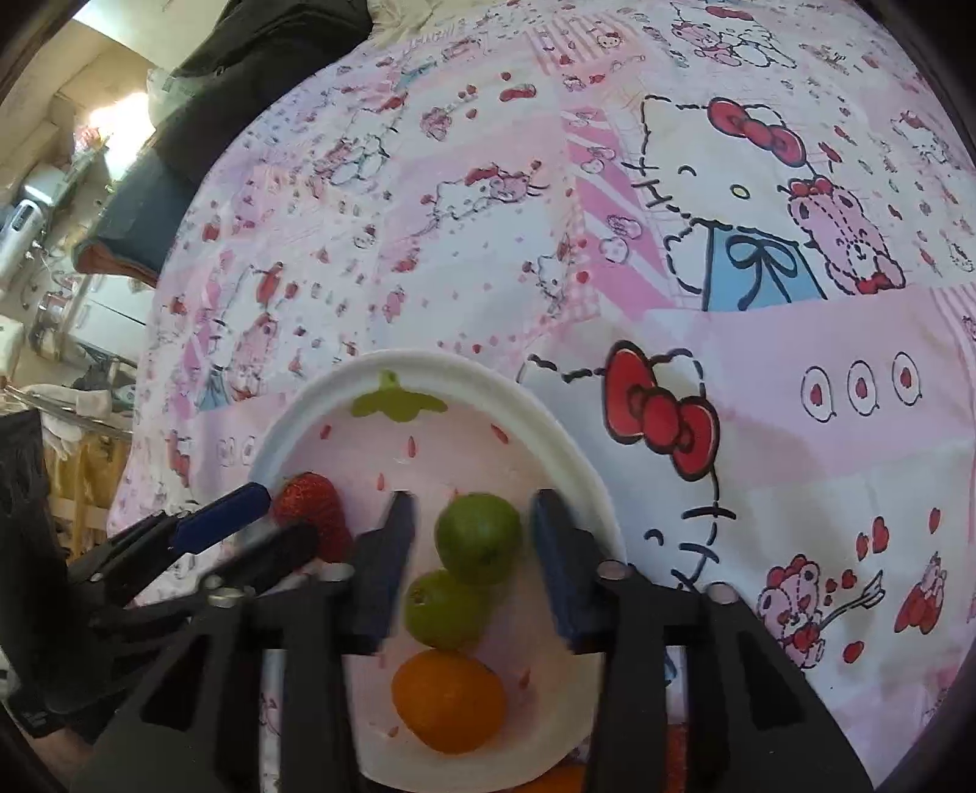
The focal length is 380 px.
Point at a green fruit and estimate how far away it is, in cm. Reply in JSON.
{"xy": [479, 529], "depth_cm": 11.6}
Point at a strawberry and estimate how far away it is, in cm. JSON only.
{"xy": [310, 496], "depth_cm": 15.7}
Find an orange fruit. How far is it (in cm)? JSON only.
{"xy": [449, 698], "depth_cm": 9.4}
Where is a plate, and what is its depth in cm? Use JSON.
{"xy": [432, 425], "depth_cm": 15.7}
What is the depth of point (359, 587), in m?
0.07
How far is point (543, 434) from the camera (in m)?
0.12
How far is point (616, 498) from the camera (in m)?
0.11
